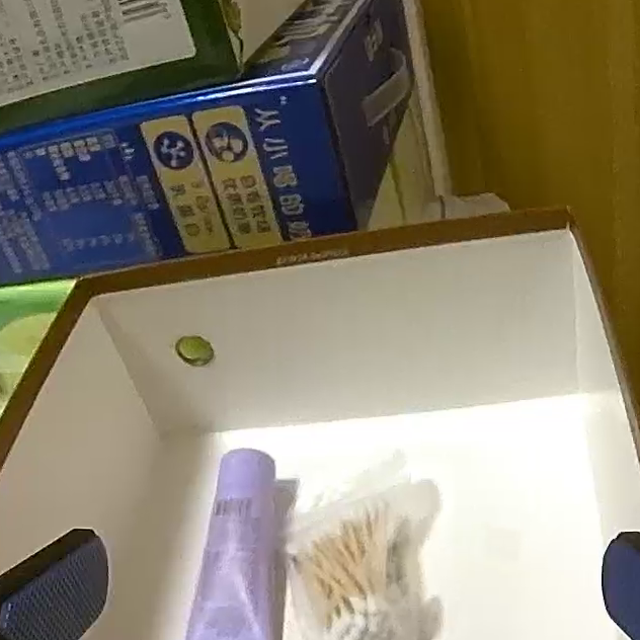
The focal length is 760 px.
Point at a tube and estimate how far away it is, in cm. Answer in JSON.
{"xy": [237, 567], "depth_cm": 33.7}
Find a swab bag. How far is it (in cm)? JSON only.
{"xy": [358, 577], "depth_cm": 31.7}
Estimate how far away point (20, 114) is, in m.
0.359
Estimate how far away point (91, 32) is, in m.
0.323
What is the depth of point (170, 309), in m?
0.378
